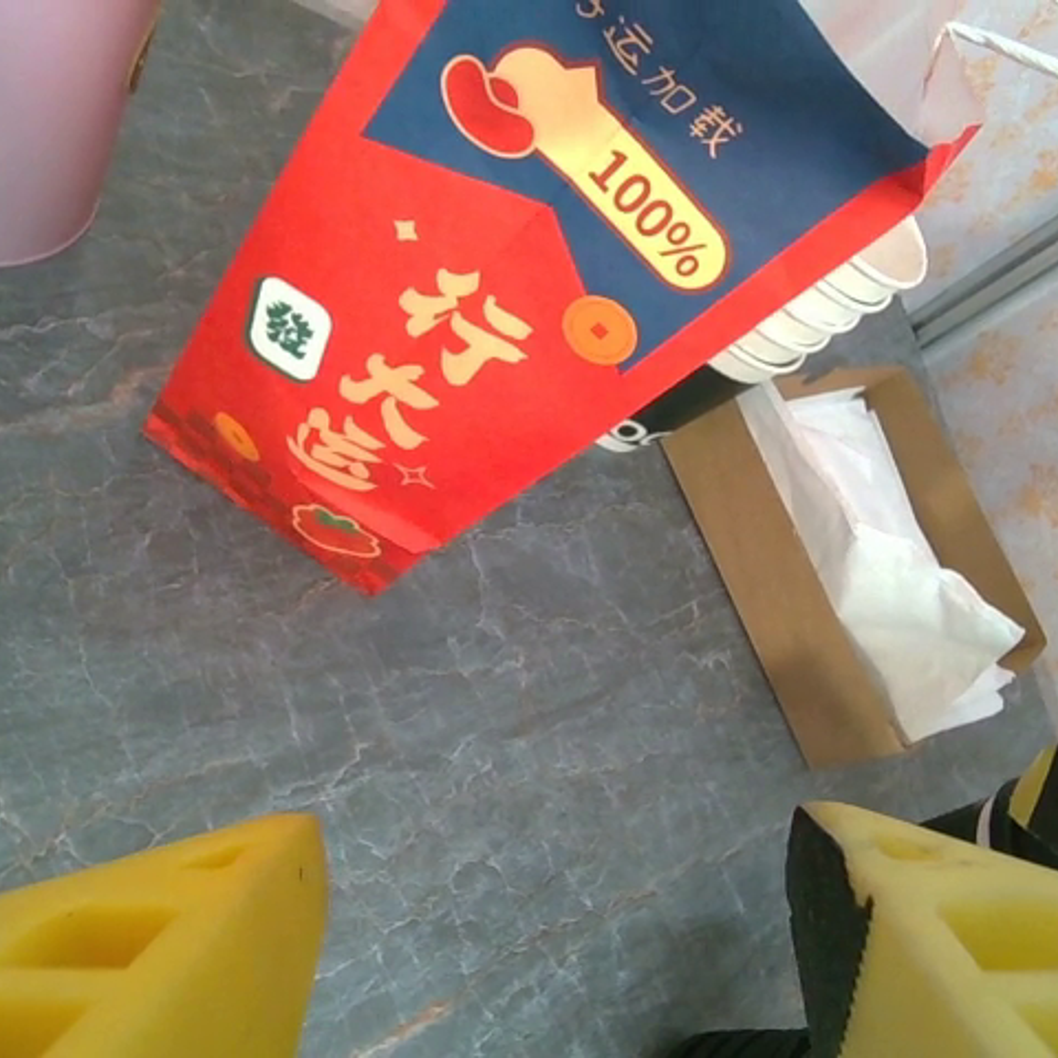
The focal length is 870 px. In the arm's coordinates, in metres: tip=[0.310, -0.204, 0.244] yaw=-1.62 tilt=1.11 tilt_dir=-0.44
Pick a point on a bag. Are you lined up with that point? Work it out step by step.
Bag: pixel (510, 243)
Going straight down, the gripper lands at: (93, 962)
Offset right in the image ≈ 0.024 m
Offset up in the image ≈ 0.154 m
Image right, in the arm's axes = (cos(yaw), sin(yaw)) = (cos(-1.62), sin(-1.62)) = (-0.049, -0.999)
Image up, in the arm's axes = (-sin(yaw), cos(yaw)) = (0.999, -0.049)
Move = offset right × image right + offset up × image up = 0.024 × (-0.049, -0.999) + 0.154 × (0.999, -0.049) = (0.153, -0.032) m
Target = tip + move = (0.310, -0.204) + (0.153, -0.032) = (0.463, -0.236) m
Distance to move = √(0.153² + (-0.032)²) = 0.156 m
Lined up (within 0.02 m)? 0.156 ≥ 0.02, so no
